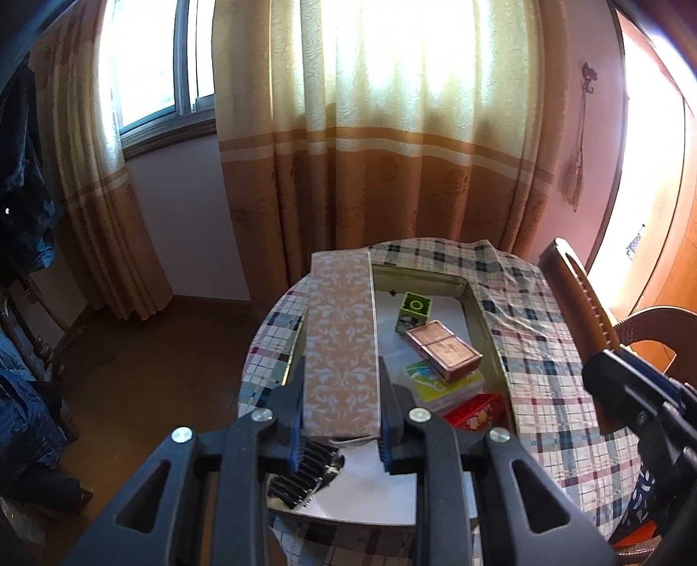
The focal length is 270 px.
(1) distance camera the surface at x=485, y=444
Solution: The distance between the lens and the surface at x=485, y=444 is 0.06 meters.
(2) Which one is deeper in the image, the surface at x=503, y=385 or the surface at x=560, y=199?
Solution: Of the surface at x=560, y=199 and the surface at x=503, y=385, the camera is farther from the surface at x=560, y=199.
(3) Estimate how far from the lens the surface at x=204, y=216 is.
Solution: In camera coordinates, the surface at x=204, y=216 has a depth of 0.89 meters.
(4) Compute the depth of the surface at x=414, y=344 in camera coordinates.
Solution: The surface at x=414, y=344 has a depth from the camera of 0.25 meters.
